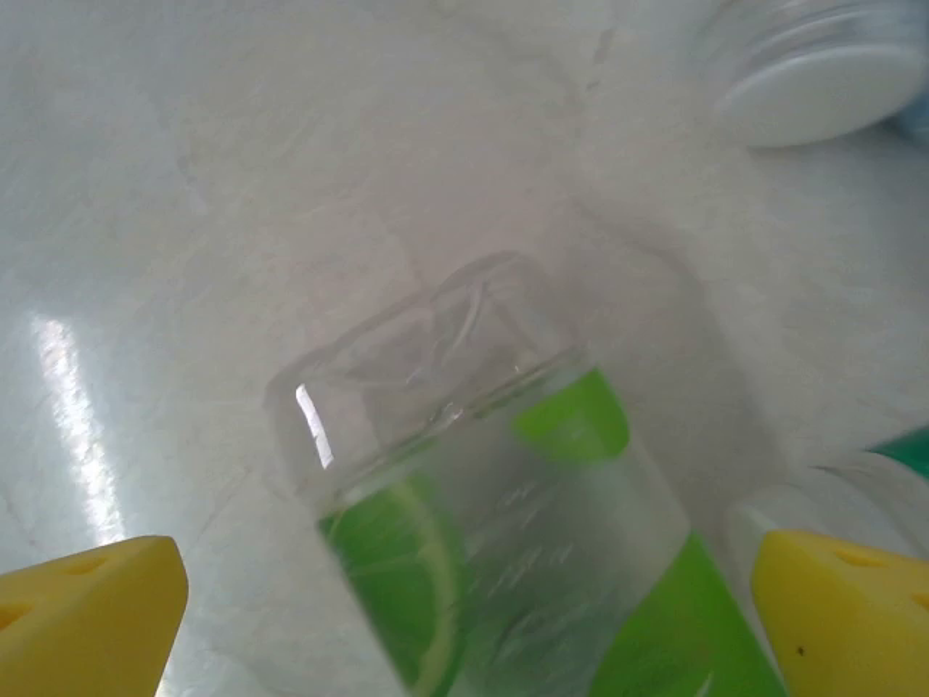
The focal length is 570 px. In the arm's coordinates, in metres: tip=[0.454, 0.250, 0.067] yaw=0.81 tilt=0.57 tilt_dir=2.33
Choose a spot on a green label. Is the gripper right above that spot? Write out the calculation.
Green label: pixel (578, 427)
Where the gripper would land: (466, 565)
Gap right in the image ≈ 0.016 m
Gap up in the image ≈ 0.022 m
Image right, in the arm's axes = (cos(yaw), sin(yaw)) = (cos(0.81), sin(0.81)) = (0.689, 0.724)
Image up, in the arm's axes = (-sin(yaw), cos(yaw)) = (-0.724, 0.689)
Move = gap right × image right + gap up × image up = 0.016 × (0.689, 0.724) + 0.022 × (-0.724, 0.689) = (-0.005, 0.027) m
Target = tip + move = (0.454, 0.250) + (-0.005, 0.027) = (0.449, 0.277) m
Length of the move = √((-0.005)² + 0.027²) = 0.027 m
Lined up (within 0.02 m)? 0.027 ≥ 0.02, so no
